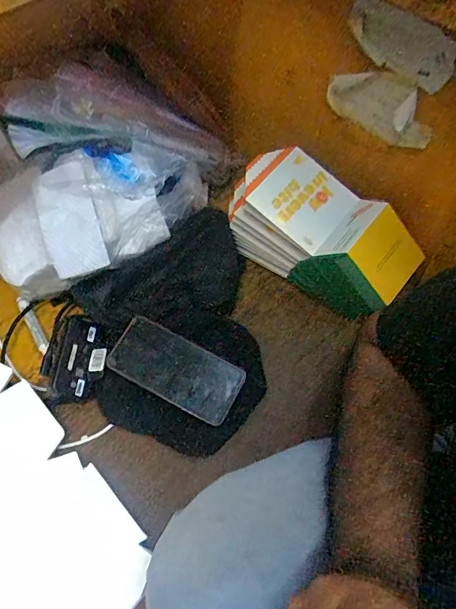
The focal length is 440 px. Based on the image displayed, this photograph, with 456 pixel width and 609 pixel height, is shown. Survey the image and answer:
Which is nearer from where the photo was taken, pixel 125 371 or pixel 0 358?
pixel 125 371

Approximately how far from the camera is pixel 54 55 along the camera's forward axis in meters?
0.615

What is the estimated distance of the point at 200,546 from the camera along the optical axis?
0.372 meters

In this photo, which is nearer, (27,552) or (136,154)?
(27,552)

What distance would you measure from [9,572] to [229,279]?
43.1cm

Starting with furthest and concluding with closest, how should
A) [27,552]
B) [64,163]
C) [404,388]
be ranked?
[64,163], [27,552], [404,388]

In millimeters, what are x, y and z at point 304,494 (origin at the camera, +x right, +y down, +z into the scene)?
(71, 175, 406)

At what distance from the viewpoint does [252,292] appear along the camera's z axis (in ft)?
2.083

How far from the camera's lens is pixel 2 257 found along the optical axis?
21.85 inches

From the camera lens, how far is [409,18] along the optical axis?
441 millimetres

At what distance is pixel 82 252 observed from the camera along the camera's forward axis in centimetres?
53.1

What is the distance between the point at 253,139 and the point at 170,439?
492 mm

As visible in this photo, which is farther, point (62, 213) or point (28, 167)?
point (28, 167)

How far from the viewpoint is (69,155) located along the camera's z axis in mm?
564

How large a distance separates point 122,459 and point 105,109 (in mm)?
458

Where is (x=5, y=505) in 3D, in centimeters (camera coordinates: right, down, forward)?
(-25.2, 22.7, 49.6)

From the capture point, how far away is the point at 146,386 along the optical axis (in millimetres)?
530

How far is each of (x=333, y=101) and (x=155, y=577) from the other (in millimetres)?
538

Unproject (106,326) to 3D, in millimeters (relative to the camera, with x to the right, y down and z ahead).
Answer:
(-156, 29, 572)

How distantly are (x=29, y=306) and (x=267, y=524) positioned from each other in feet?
1.459

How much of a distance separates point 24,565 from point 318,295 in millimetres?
456

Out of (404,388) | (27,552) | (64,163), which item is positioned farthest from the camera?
(64,163)

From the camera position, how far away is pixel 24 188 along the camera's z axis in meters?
0.578
